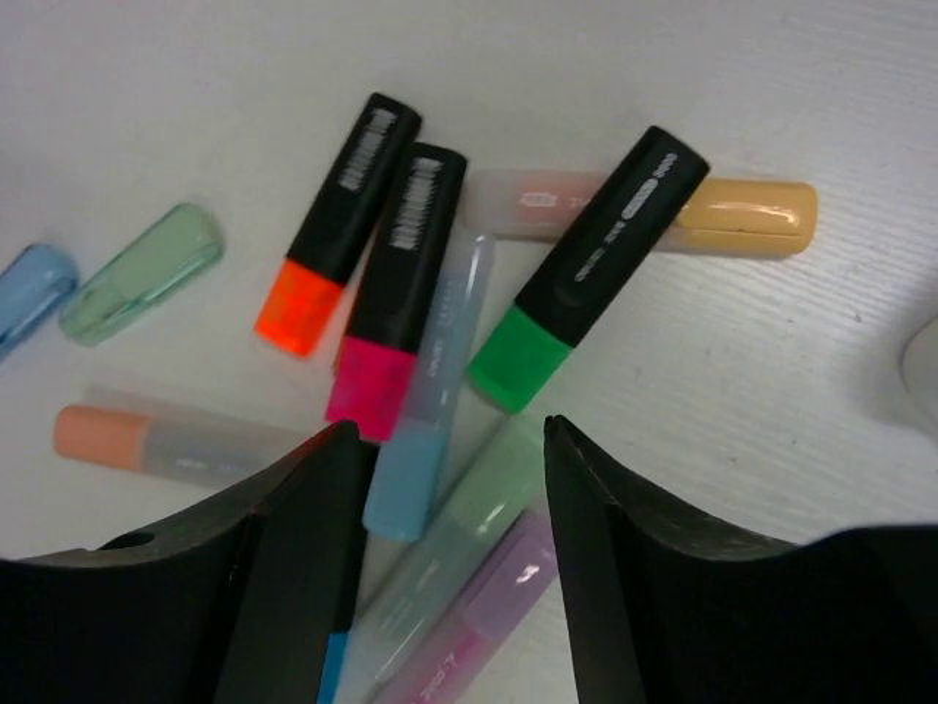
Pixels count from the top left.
If this photo were rotated a full 360 degrees, would the pale blue highlighter near x=433, y=396 end up to the right or left of the green-capped highlighter near x=586, y=270?
Answer:
left
Would the claim 'the green-capped highlighter near x=586, y=270 sits to the left of the pale blue highlighter near x=433, y=396 from the camera's view' be accurate?
Answer:
no
A curtain is raised over the photo from its bottom edge. Which of the pale blue highlighter near x=433, y=396 or the green-capped highlighter near x=586, y=270 gets covered first?
Answer:
the pale blue highlighter
